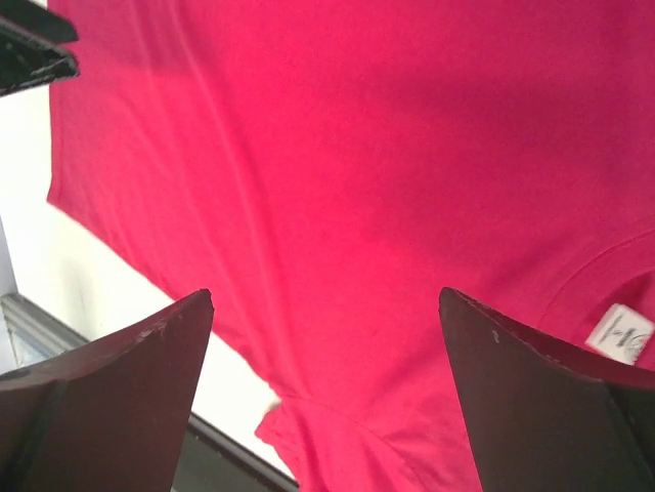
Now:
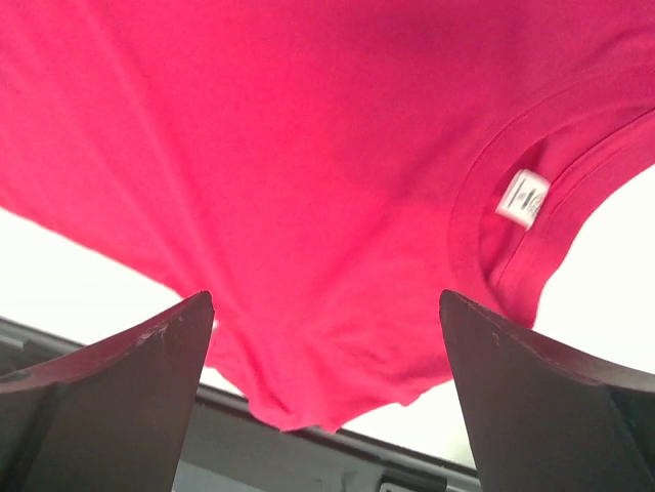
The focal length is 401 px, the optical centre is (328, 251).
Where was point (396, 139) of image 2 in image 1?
[478, 251]
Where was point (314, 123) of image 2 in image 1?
[397, 225]
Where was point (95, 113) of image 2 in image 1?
[209, 194]
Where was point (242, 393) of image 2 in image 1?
[294, 477]
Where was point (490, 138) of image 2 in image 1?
[583, 264]
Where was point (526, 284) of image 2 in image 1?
hidden
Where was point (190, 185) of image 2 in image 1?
[276, 265]
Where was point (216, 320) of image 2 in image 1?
[280, 396]
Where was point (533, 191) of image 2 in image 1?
[632, 330]
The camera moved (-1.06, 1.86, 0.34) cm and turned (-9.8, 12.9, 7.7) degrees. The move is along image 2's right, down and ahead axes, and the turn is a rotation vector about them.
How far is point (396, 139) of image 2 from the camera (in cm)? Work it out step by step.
Same point in image 1: (478, 251)
Lens distortion: small
With the camera's turn undone = (478, 251) rotated by (9.8, -12.9, -7.7) degrees = (378, 170)
Parallax in y = 170 - 139 = 31 px
Pixels from centre = 170 - 251 = -81 px
Depth = (focal length * move down - pixels from centre * move ahead) / parallax = (401 * 1.86 - (-81) * 0.34) / 31 = (745.86 - (-27.54)) / 31 = 773.4 / 31 = 24.9 cm
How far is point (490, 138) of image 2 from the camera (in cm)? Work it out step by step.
Same point in image 1: (583, 264)
Lens distortion: small
With the camera's turn undone = (583, 264) rotated by (9.8, -12.9, -7.7) degrees = (468, 172)
Parallax in y = 172 - 138 = 34 px
Pixels from centre = 172 - 251 = -79 px
Depth = (focal length * move down - pixels from centre * move ahead) / parallax = (401 * 1.86 - (-79) * 0.34) / 34 = (745.86 - (-26.86)) / 34 = 772.72 / 34 = 22.7 cm
